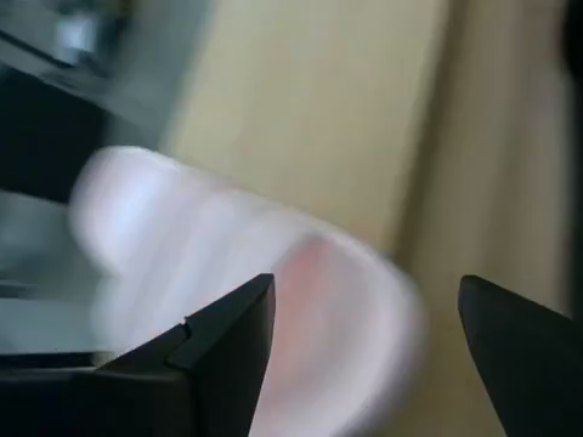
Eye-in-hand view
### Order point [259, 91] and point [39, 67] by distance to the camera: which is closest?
point [259, 91]

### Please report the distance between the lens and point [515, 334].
7.4 cm

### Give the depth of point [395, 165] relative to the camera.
18.7 cm

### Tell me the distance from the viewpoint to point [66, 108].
227.2 cm

